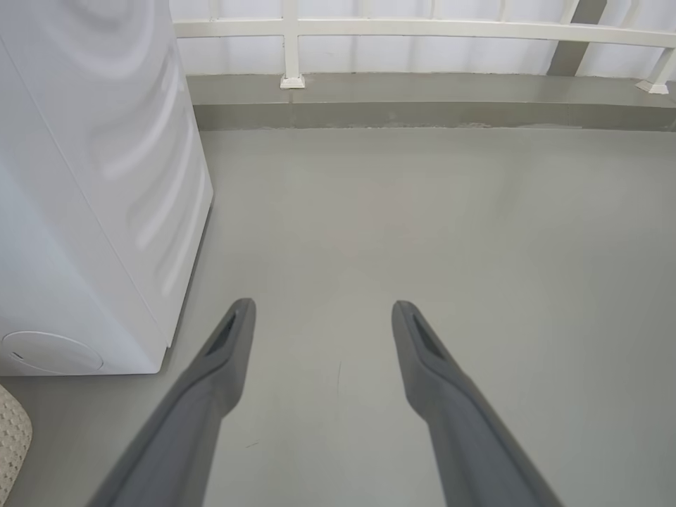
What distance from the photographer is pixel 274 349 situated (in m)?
0.451

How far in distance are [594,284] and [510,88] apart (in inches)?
24.83

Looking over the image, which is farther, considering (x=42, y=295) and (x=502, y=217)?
(x=502, y=217)

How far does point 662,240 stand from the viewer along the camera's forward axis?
618mm

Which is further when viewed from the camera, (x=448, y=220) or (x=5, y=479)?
(x=448, y=220)

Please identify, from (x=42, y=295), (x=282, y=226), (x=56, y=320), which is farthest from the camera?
(x=282, y=226)

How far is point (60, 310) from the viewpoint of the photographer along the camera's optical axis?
0.298 meters

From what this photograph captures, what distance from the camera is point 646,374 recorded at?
43.9cm

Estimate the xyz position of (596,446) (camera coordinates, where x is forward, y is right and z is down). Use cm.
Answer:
(37.9, 28.2, 21.1)

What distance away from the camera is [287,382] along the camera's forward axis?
421 millimetres

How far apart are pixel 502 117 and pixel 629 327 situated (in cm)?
60.2

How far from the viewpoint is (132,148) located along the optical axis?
0.342 metres

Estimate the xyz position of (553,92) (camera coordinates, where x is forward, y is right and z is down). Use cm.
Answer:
(92.7, 57.2, -42.8)

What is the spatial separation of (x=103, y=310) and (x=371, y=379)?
12.07 inches

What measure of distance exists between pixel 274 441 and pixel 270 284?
22.6 centimetres

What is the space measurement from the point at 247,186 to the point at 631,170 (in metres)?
0.840

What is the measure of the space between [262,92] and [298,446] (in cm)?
79.9

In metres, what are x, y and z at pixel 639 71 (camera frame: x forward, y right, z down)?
(1.048, 0.916, -0.554)

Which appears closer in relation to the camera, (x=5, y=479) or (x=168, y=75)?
(x=5, y=479)

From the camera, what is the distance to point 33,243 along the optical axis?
9.40 inches

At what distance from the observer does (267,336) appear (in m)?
0.464

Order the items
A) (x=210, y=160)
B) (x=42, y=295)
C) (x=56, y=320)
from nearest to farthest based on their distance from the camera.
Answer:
(x=42, y=295) → (x=56, y=320) → (x=210, y=160)

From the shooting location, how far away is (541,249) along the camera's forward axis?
1.952 feet
